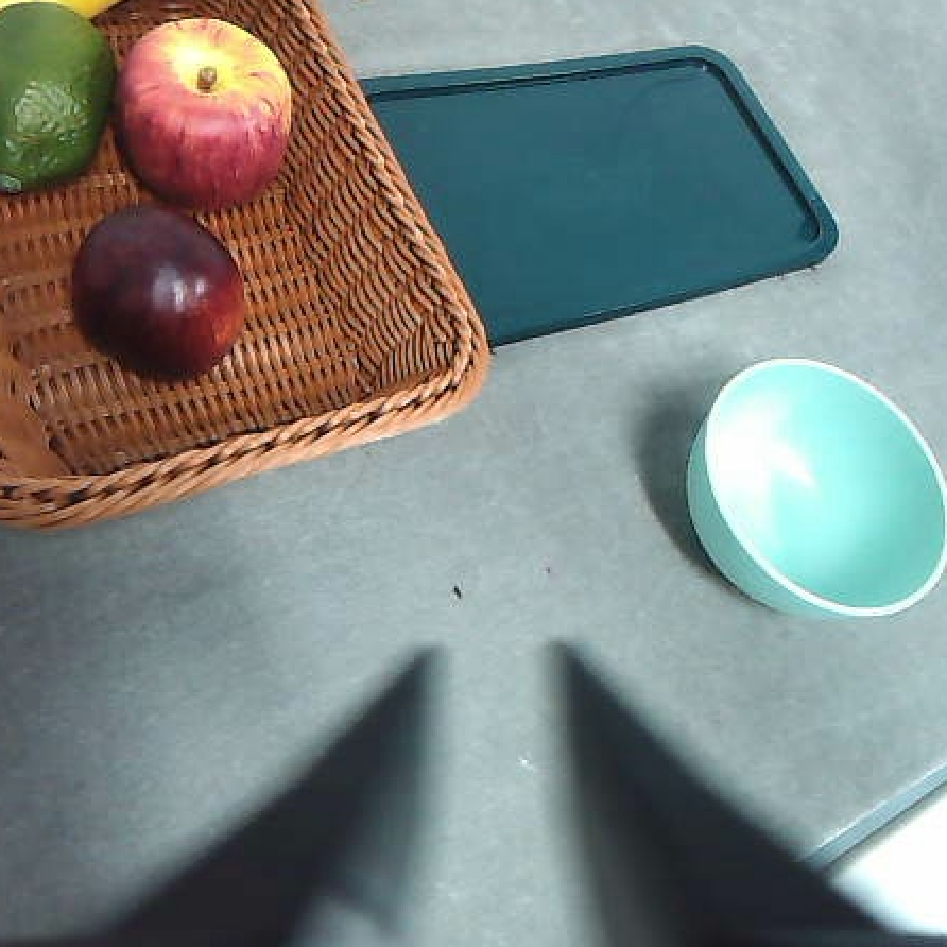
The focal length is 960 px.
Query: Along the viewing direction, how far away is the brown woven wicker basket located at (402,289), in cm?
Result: roughly 40.2 centimetres
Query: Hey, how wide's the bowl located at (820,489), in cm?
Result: roughly 11.9 centimetres
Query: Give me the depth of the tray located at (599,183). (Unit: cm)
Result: roughly 52.7 centimetres
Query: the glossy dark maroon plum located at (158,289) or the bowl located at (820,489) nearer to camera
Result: the glossy dark maroon plum
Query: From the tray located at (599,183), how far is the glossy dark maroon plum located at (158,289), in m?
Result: roughly 0.268 metres
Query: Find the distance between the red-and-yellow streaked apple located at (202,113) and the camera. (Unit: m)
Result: roughly 0.376 metres
